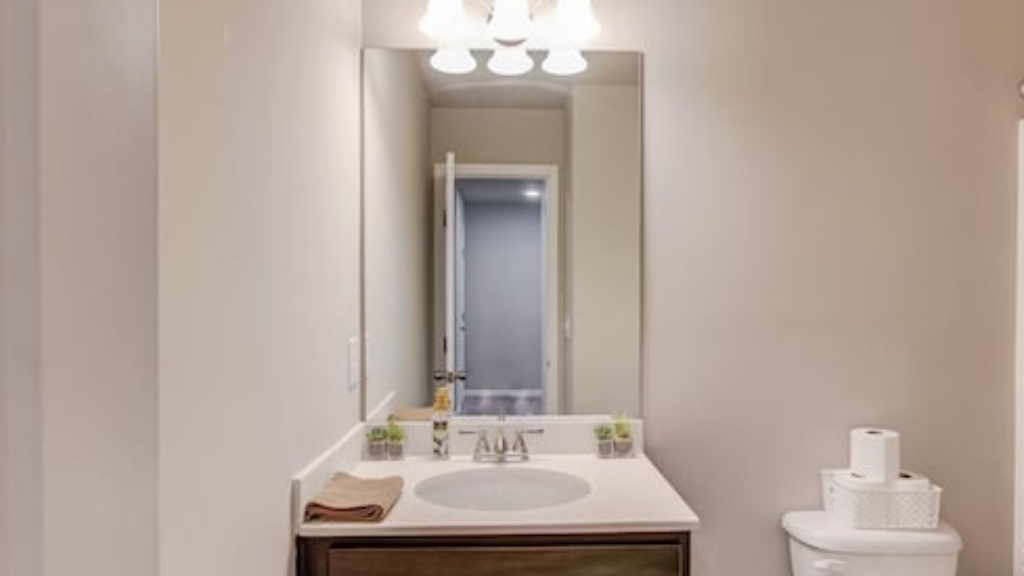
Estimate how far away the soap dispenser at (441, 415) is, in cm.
194.8
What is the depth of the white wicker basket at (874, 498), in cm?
181.8
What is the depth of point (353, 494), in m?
1.496
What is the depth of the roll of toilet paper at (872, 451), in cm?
186.2
